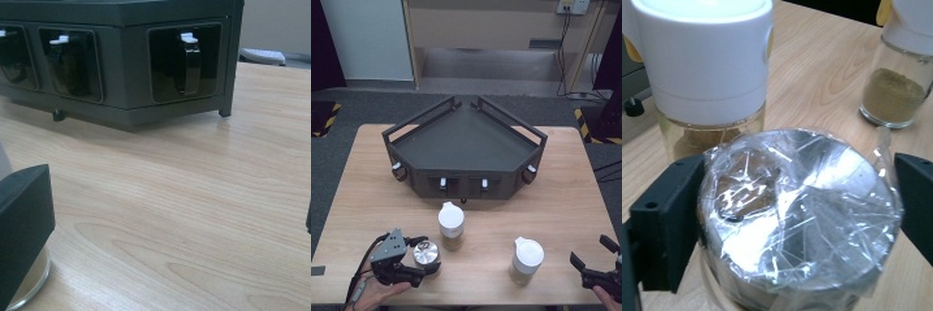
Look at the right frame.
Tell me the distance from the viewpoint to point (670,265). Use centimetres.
7.1
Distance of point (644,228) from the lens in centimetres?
6.6
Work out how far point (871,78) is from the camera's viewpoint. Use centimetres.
28.1
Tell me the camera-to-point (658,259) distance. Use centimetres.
6.9
